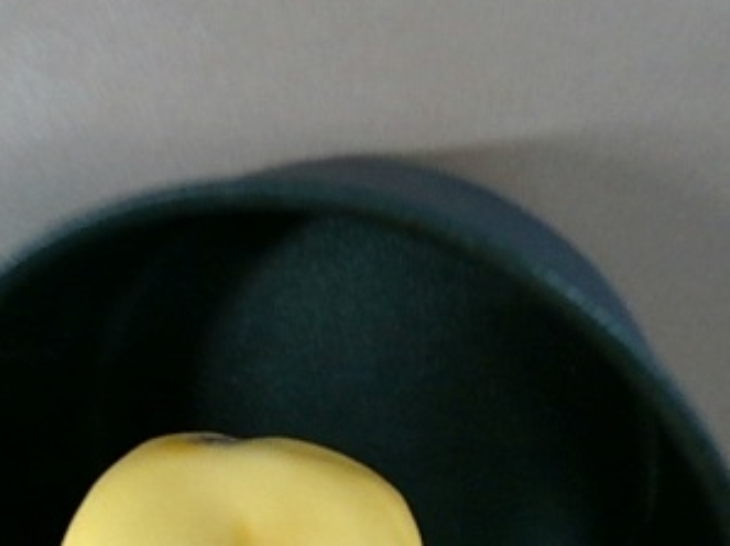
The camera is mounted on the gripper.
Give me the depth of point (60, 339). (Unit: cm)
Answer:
22.2 cm
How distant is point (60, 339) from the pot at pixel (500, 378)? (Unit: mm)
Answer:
105 mm
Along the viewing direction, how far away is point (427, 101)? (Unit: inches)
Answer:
8.9 in
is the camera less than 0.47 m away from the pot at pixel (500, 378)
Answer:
yes
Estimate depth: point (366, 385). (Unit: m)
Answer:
0.236 m
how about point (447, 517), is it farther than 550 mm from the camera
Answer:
no
